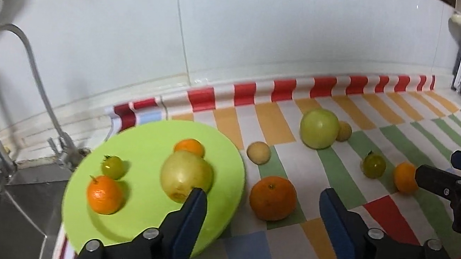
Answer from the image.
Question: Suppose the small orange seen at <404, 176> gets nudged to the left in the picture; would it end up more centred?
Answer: Yes.

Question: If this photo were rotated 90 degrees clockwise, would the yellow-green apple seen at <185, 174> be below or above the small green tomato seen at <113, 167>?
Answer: Below.

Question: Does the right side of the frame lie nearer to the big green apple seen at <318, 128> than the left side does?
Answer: Yes.

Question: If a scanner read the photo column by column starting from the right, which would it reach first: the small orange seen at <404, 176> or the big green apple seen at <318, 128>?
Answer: The small orange.

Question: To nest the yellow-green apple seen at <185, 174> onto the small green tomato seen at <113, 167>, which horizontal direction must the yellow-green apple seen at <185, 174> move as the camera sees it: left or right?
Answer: Left.

